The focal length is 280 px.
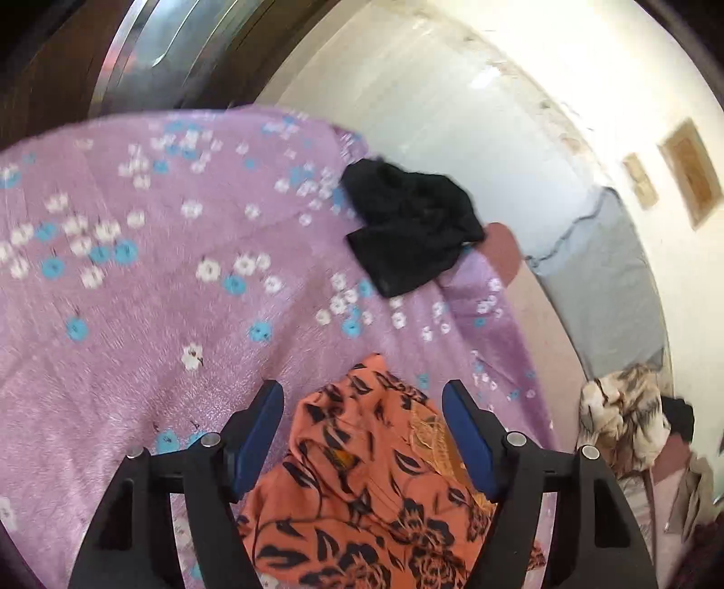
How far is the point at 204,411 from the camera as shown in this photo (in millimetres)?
167

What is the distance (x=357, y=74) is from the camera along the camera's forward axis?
0.67 meters

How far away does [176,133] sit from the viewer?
0.27 m

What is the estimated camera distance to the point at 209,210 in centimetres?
26.2

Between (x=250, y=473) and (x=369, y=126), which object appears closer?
(x=250, y=473)

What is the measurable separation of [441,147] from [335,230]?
1.761 feet

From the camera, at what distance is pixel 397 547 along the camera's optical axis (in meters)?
0.18

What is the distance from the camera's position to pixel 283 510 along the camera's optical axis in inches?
6.10

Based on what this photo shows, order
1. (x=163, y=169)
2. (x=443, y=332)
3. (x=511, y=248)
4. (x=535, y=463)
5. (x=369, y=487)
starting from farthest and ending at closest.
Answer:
(x=511, y=248), (x=443, y=332), (x=163, y=169), (x=369, y=487), (x=535, y=463)

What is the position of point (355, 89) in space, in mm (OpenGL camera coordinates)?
(-16, 728, -696)

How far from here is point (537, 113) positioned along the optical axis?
0.52 m

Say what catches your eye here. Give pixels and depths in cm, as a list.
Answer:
- orange garment [362,476]: 19.7 cm

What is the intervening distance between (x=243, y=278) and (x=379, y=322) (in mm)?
197

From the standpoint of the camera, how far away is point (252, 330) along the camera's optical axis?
0.769ft

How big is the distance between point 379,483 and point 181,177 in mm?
383

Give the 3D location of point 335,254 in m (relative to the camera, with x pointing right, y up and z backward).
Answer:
(-0.036, 0.081, -0.382)

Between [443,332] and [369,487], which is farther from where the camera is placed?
[443,332]

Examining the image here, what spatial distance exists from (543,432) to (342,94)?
117.0cm
